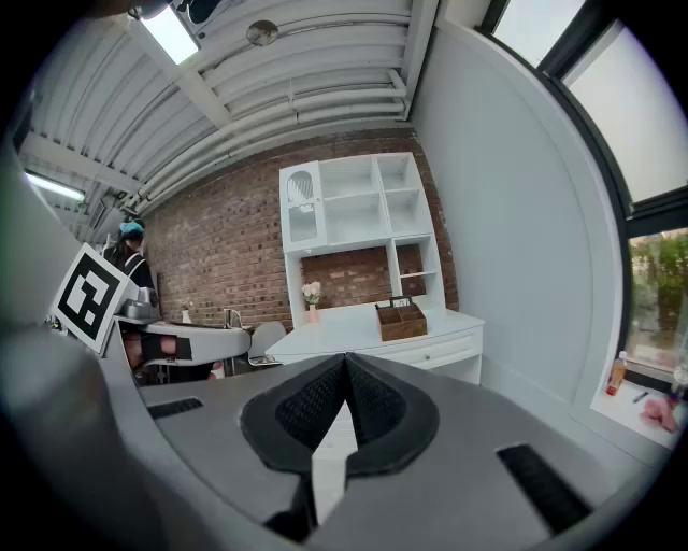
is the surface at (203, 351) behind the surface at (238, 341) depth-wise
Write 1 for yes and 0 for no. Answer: 0
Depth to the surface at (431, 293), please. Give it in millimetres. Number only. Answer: 1094
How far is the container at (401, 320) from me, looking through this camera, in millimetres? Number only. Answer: 661
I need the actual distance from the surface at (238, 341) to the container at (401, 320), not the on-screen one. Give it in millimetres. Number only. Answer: 638
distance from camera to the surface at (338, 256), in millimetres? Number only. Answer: 1334
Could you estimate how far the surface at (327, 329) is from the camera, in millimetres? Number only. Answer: 951
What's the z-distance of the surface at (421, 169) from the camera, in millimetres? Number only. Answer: 1331
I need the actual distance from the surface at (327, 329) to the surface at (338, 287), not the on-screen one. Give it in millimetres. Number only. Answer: 441
